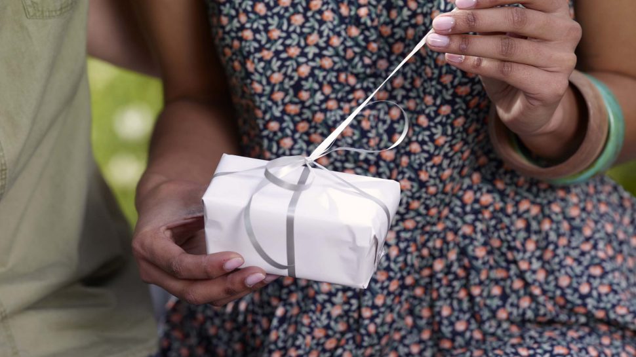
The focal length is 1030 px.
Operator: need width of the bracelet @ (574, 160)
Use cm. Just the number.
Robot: 7.3
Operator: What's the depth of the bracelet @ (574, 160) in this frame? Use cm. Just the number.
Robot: 66.0
